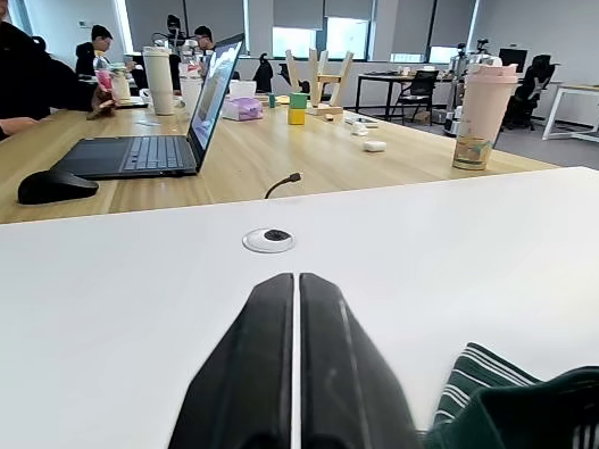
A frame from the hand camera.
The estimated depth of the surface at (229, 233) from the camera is 37.0 centimetres.
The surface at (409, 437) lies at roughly 5.4 centimetres from the camera.
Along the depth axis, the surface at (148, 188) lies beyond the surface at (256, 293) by 42.3 centimetres.
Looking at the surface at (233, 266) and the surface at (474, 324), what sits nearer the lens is the surface at (474, 324).
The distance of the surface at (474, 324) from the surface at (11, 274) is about 38.0 centimetres.
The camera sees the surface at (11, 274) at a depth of 28.4 centimetres.
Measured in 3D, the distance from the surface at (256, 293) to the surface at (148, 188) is 47.9 centimetres.
